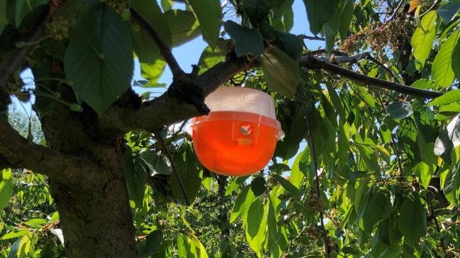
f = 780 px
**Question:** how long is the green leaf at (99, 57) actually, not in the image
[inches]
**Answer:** I make the green leaf at (99, 57) about 4.6 in.

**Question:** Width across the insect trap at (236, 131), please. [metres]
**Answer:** About 0.133 m.

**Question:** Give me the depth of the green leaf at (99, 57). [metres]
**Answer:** I'd say 0.819 m.

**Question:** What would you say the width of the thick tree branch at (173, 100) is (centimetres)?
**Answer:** 4.3 cm, roughly.

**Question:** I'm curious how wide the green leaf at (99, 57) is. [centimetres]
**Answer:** Roughly 7.1 cm.

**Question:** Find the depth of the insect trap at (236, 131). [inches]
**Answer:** That's 46.7 in.

